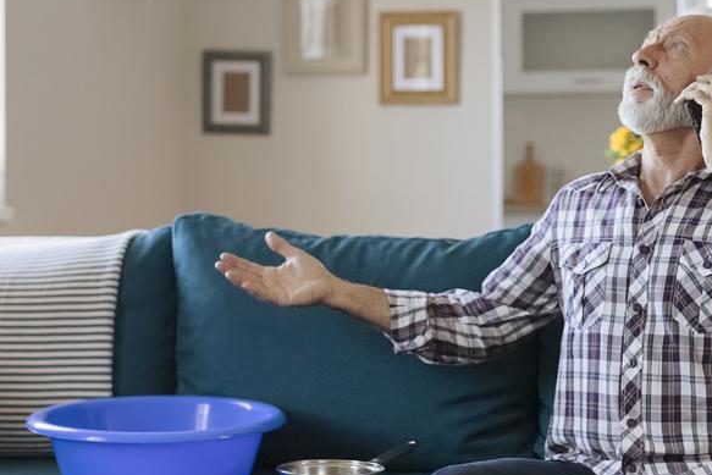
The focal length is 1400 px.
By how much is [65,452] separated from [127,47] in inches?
127

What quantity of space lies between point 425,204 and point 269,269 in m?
3.24

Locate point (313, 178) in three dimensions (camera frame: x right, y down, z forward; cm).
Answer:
(-17, -24, 564)

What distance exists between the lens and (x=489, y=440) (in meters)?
2.36

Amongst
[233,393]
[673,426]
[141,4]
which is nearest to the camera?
[673,426]

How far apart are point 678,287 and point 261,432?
2.26 ft

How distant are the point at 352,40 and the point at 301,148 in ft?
1.58

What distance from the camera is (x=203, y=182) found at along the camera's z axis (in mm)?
5758

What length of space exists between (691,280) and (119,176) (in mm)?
3430

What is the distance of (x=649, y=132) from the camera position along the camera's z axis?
2.19 meters

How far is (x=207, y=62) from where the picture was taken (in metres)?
5.70

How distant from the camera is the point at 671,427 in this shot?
6.60 ft

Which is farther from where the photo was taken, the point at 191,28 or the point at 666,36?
the point at 191,28

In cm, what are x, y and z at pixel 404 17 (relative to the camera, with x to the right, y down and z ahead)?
(19, -87, 550)

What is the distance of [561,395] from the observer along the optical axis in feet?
7.07

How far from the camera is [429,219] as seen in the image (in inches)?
218

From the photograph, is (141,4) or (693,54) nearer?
(693,54)

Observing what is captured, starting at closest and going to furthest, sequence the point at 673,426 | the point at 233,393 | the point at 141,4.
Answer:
the point at 673,426 < the point at 233,393 < the point at 141,4

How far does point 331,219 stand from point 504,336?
3387 mm

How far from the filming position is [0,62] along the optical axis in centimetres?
431

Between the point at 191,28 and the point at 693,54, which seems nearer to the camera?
the point at 693,54

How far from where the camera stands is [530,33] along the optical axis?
7191 millimetres

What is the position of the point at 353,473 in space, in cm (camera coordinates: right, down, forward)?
(0, 37, 221)
